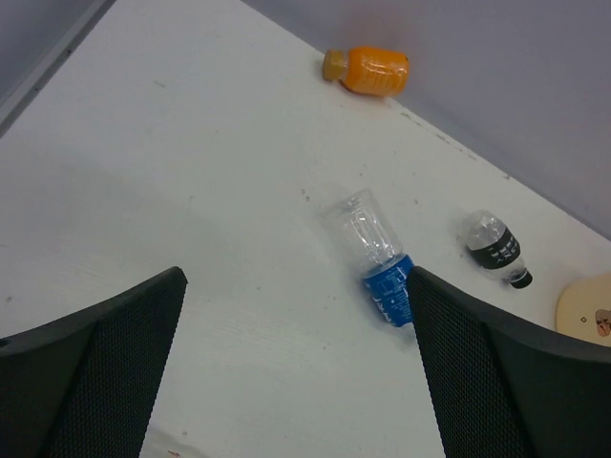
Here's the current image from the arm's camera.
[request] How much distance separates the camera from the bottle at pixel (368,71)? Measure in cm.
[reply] The estimated depth of the bottle at pixel (368,71) from the camera is 52.3 centimeters.
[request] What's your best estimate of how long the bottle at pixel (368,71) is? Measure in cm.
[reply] The real-world length of the bottle at pixel (368,71) comes to approximately 12.2 centimeters.
